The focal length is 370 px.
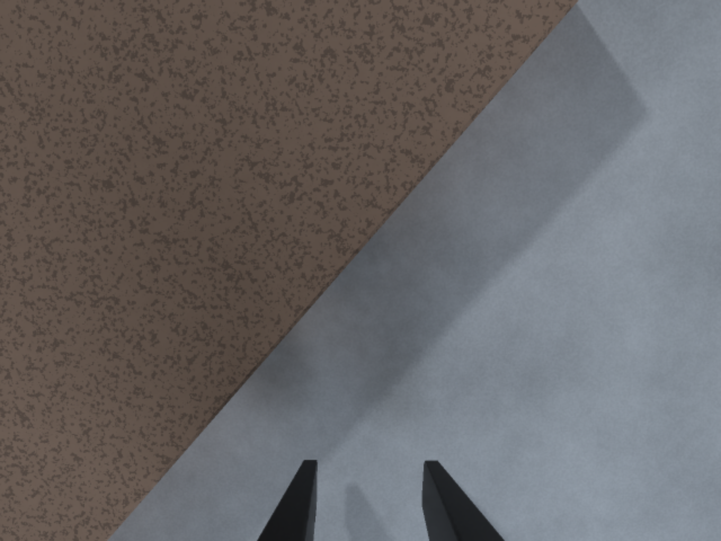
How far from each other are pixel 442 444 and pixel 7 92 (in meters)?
0.147

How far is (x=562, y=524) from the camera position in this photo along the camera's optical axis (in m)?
0.127

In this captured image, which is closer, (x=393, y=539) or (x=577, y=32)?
(x=577, y=32)

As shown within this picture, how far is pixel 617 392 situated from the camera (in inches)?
4.74

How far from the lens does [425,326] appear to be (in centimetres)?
11.9

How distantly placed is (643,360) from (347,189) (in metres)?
0.111

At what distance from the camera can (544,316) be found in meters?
0.118

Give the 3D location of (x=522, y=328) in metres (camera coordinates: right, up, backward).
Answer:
(0.052, -0.019, -0.119)

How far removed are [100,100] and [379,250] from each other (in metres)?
0.077

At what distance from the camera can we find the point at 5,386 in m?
0.087

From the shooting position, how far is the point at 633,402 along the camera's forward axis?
12.1 centimetres

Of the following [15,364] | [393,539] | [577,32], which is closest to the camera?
[15,364]

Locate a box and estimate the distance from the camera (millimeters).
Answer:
[198, 207], 80 millimeters

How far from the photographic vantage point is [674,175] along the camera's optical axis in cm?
11.1

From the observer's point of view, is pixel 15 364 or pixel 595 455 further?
pixel 595 455

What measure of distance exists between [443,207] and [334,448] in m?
0.087

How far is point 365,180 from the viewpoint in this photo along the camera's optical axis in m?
0.079

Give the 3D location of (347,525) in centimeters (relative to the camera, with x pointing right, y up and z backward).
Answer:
(-0.4, -8.9, -12.9)
